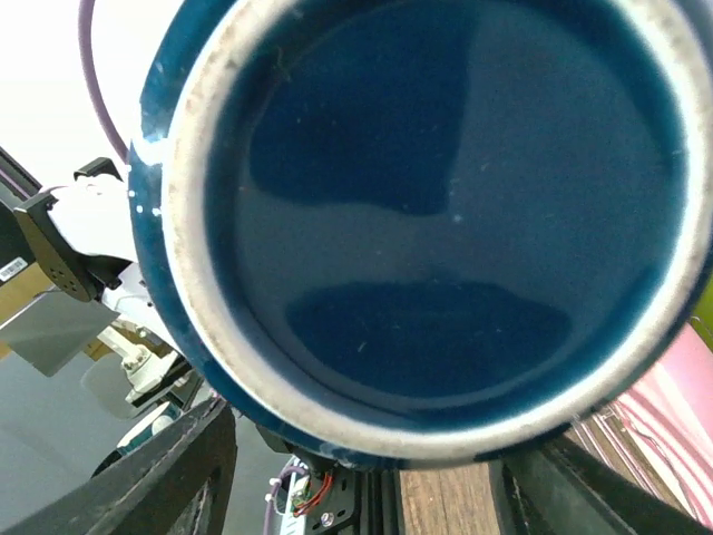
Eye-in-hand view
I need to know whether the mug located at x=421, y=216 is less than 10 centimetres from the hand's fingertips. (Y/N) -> Y.
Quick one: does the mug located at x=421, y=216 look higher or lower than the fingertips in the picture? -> Higher.
